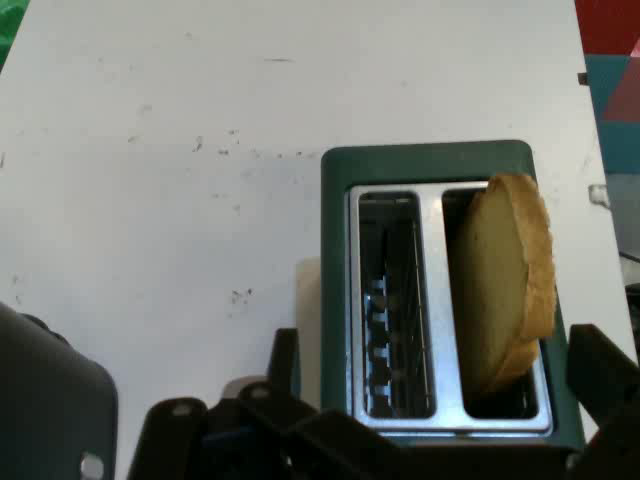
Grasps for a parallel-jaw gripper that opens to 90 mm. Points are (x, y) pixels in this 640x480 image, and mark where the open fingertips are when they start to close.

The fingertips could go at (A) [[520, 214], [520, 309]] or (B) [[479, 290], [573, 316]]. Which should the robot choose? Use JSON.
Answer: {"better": "B", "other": "too_narrow"}

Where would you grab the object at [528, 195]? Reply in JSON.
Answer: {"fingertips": [[478, 261], [563, 258]]}

